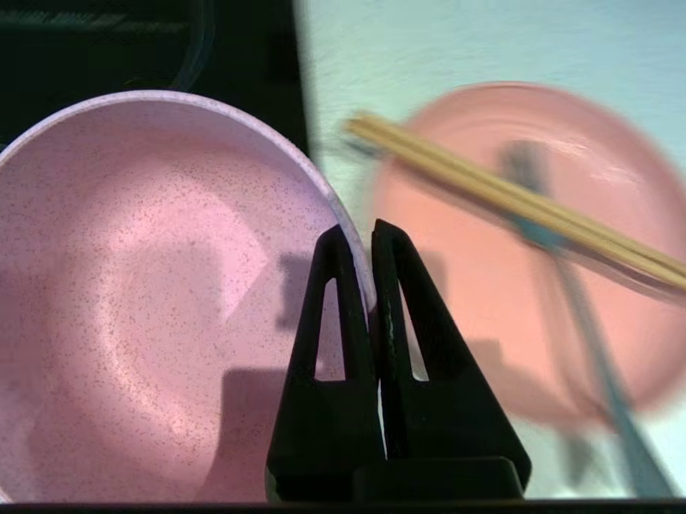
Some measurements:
point [290, 63]/the fork near [581, 314] closer to camera	fork near [581, 314]
point [511, 275] distance from the fork near [581, 314] (centimeters)	4
the pale countertop near [501, 51] depth from viewpoint (centimeters)	32
